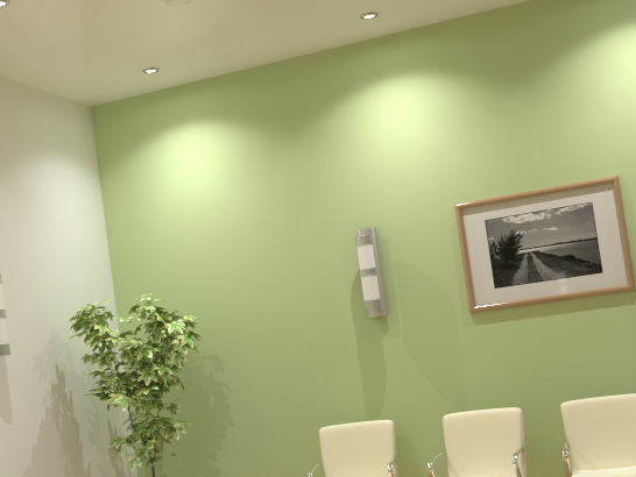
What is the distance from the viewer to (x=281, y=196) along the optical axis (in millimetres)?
7013

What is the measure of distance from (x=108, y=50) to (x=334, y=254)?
1947 millimetres

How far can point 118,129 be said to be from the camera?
24.4 ft

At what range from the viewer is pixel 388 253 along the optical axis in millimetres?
6757

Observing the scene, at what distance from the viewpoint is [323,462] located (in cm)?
656

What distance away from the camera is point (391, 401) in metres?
6.69

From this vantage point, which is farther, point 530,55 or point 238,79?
point 238,79

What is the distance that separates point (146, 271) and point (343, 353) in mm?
1562

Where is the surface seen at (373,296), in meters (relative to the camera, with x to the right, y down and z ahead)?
(0.35, 0.37, 6.63)

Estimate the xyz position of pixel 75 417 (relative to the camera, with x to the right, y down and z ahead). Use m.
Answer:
(-1.58, 1.16, 6.62)

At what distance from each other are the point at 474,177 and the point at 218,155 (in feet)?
5.85

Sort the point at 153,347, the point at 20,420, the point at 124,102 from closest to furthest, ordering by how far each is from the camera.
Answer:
the point at 20,420 → the point at 153,347 → the point at 124,102

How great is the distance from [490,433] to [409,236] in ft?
4.46

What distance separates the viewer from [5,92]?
6.51m

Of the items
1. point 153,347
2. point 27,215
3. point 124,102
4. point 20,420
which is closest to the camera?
point 20,420

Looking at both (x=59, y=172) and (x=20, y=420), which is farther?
(x=59, y=172)

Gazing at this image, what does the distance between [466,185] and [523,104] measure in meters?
0.61

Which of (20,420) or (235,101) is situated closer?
(20,420)

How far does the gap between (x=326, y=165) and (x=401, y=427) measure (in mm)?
1794

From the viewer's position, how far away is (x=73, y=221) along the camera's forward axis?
7026 mm

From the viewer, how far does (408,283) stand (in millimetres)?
6703

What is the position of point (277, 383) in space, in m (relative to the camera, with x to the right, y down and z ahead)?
(-0.27, 0.98, 6.95)

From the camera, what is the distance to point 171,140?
730 cm
